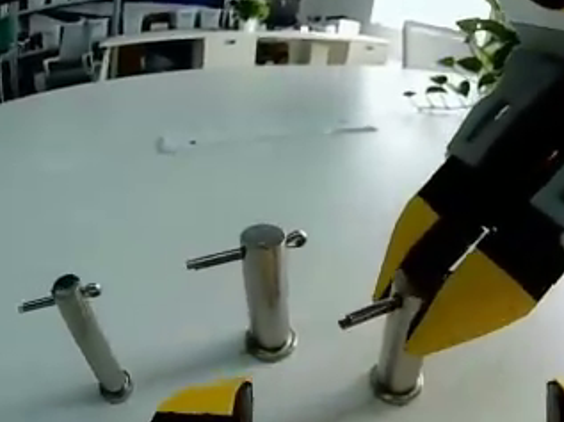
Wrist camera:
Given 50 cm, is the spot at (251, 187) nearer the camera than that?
Yes.
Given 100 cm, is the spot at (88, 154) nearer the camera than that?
Yes.
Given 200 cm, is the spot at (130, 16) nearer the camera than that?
No.
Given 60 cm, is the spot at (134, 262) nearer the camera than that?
Yes.
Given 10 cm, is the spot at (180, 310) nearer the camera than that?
No.
